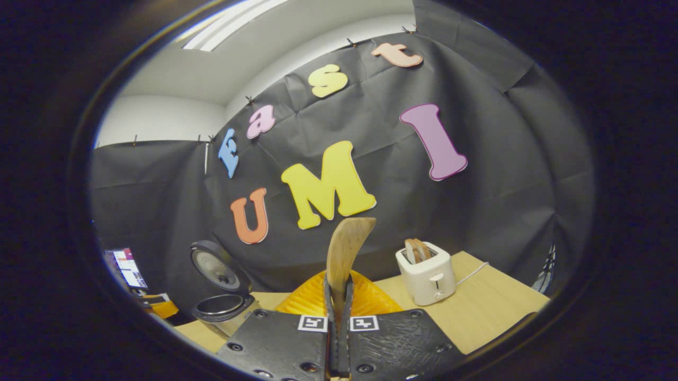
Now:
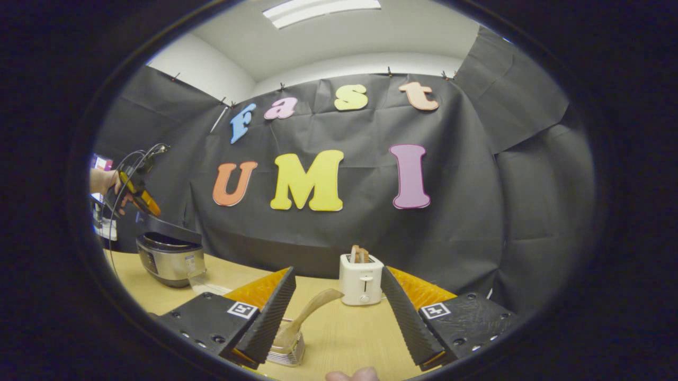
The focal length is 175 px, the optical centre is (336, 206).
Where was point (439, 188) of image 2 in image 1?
[470, 142]
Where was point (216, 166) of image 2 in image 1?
[228, 207]
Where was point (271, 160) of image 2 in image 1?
[277, 179]
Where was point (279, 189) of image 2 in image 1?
[300, 207]
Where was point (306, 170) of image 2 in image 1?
[319, 176]
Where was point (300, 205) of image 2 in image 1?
[329, 216]
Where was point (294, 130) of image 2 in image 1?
[285, 138]
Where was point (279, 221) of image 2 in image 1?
[315, 240]
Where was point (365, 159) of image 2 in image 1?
[377, 139]
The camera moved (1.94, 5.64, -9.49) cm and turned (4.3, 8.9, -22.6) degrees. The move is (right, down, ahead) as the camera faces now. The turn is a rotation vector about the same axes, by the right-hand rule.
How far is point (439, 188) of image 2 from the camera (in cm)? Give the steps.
Same point in image 1: (470, 142)
Lens distortion: too large to triangulate
Depth by eye ≈ 57.4 cm
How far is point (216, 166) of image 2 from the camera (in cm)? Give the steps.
Same point in image 1: (228, 207)
Lens distortion: too large to triangulate
Depth by eye ≈ 88.4 cm
